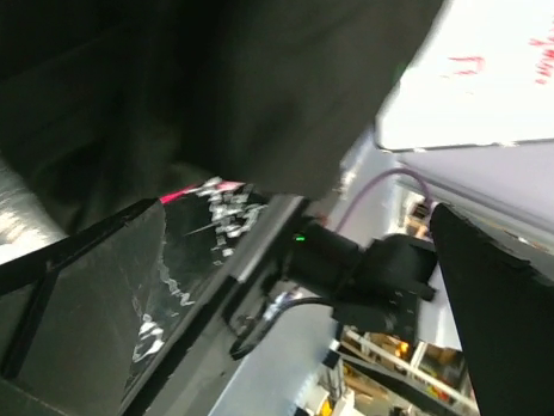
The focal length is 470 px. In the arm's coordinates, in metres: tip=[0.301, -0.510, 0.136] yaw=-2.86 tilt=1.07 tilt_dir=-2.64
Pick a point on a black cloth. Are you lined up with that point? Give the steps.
Black cloth: at (214, 14)
Going straight down, the gripper lands at: (245, 183)
Gap right in the picture ≈ 0.010 m, after correcting for the viewing angle (in raw pixels, the point is left of the landing spot)
Gap up in the picture ≈ 0.053 m
Picture right, in the arm's axes = (cos(yaw), sin(yaw)) = (cos(-2.86), sin(-2.86)) = (-0.961, -0.278)
Picture up, in the arm's axes = (-sin(yaw), cos(yaw)) = (0.278, -0.961)
Move = gap right · picture right + gap up · picture up = 0.010 · (-0.961, -0.278) + 0.053 · (0.278, -0.961) = (0.005, -0.054) m
Target = tip + move = (0.301, -0.510) + (0.005, -0.054) = (0.306, -0.564) m
Distance to move = √(0.005² + (-0.054)²) = 0.054 m
Lined up (within 0.02 m)? 0.054 ≥ 0.02, so no
